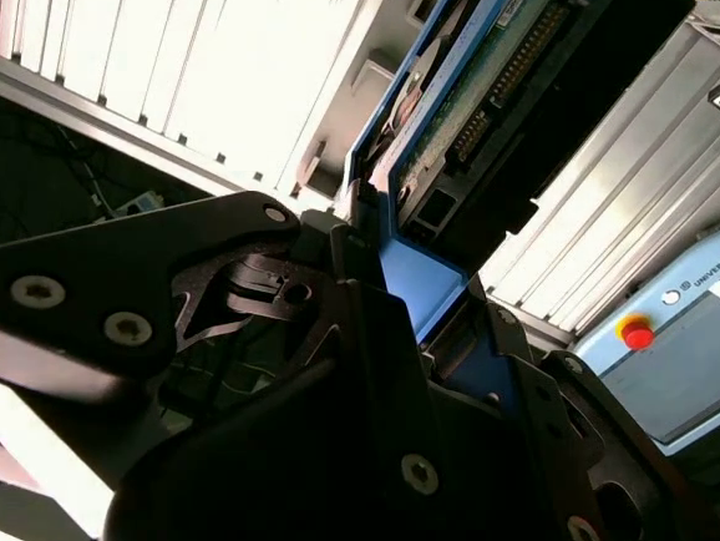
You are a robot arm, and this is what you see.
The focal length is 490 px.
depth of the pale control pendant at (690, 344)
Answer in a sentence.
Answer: In camera coordinates, the pale control pendant at (690, 344) has a depth of 0.535 metres.
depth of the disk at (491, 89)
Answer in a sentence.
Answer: In camera coordinates, the disk at (491, 89) has a depth of 0.115 metres.
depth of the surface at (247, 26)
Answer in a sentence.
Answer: In camera coordinates, the surface at (247, 26) has a depth of 0.422 metres.
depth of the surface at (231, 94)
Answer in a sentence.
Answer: In camera coordinates, the surface at (231, 94) has a depth of 0.452 metres.
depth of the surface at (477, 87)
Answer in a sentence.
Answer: In camera coordinates, the surface at (477, 87) has a depth of 0.122 metres.
